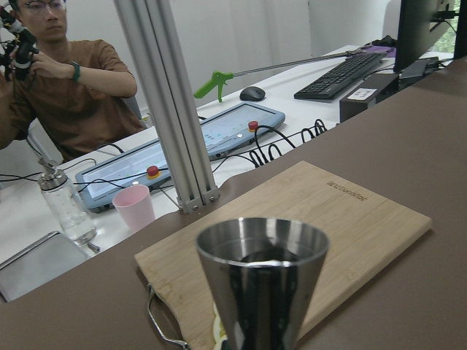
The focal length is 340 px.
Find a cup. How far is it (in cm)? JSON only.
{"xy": [132, 202], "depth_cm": 72.5}
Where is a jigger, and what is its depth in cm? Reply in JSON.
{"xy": [245, 273], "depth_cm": 15.3}
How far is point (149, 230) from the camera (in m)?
0.55
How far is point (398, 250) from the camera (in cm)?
41.0
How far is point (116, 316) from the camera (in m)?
0.42
